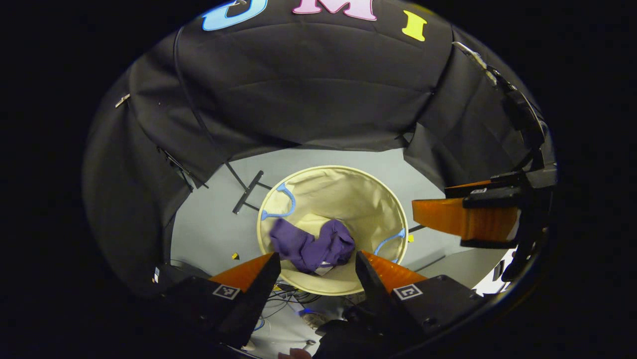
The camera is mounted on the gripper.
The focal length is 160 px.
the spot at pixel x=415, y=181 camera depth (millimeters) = 1022
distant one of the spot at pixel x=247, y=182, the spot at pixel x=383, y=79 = spot at pixel x=247, y=182
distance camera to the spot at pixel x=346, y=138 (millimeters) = 860
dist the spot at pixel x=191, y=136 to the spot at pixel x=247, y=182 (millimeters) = 487
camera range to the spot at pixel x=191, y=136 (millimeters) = 631
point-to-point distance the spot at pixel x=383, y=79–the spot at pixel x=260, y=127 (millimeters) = 648
